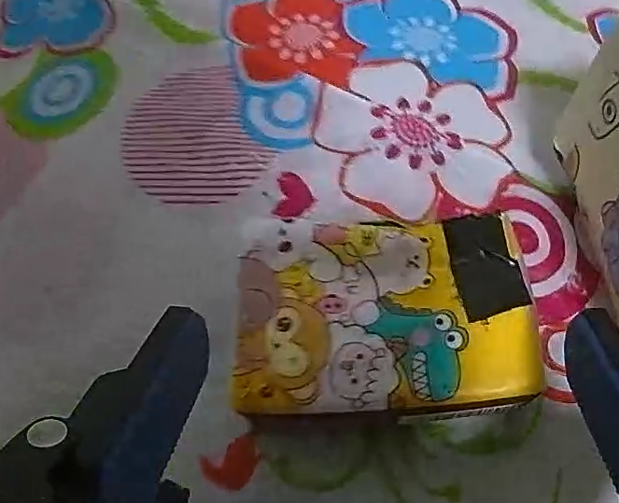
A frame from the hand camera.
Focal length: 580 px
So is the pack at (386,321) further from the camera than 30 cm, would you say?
no
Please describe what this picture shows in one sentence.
A yellow package decorated with cartoon animals lies on a floral-patterned cloth between two dark gripper jaws, with part of another pale object visible at the right edge.
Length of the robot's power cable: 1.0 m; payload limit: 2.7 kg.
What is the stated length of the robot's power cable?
1.0 m
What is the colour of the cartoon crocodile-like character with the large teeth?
The character is teal.
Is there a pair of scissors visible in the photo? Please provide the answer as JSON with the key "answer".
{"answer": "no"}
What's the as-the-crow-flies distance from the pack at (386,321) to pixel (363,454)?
4 cm
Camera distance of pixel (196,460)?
14 cm
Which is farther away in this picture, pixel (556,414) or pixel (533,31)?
pixel (533,31)
